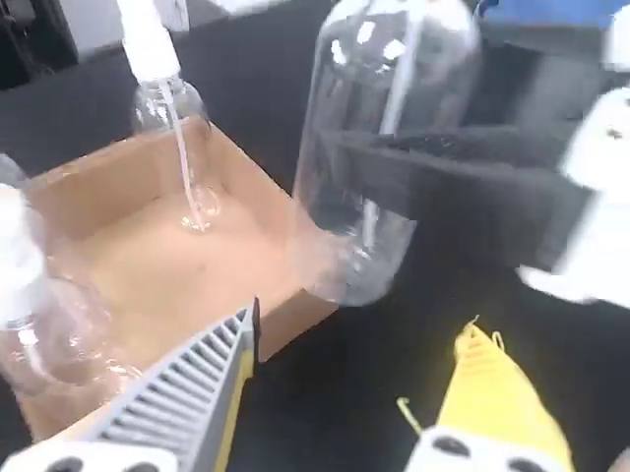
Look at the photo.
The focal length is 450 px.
**Question:** Can you tell how far point (x=389, y=321) is from the camera, in inches?
**Answer:** 11.0 in.

**Question:** Give me the direct distance from point (x=55, y=147) to point (x=389, y=321). [inches]
**Answer:** 12.4 in.

**Question:** I need to know which of point (x=524, y=427) and point (x=55, y=147) is farther from the camera.
**Answer:** Point (x=55, y=147).

**Question:** Distance to point (x=455, y=319) exceeds distance to point (x=322, y=438) by how much, in inches?
**Answer:** 1.8 in.

**Question:** Which is the far one, point (x=584, y=266) or point (x=150, y=270)?
**Answer:** Point (x=150, y=270).

**Question:** How far is point (x=150, y=270) to point (x=524, y=427), in inches?
**Answer:** 10.5 in.

**Question:** How far off is point (x=584, y=266) from point (x=322, y=438), in inches?
**Answer:** 6.9 in.

